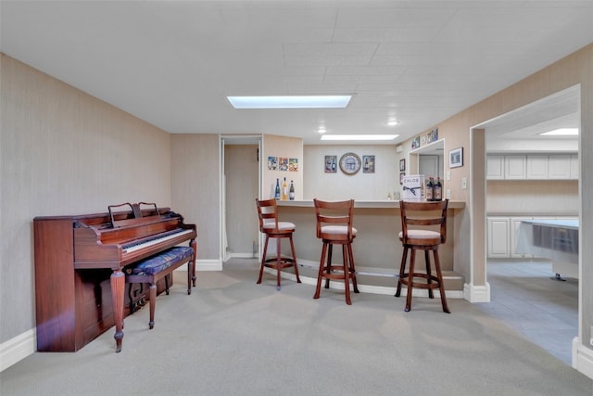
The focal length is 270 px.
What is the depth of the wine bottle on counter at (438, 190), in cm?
318.2
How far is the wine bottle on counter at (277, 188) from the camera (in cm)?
447.7
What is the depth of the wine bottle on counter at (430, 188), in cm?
320.5
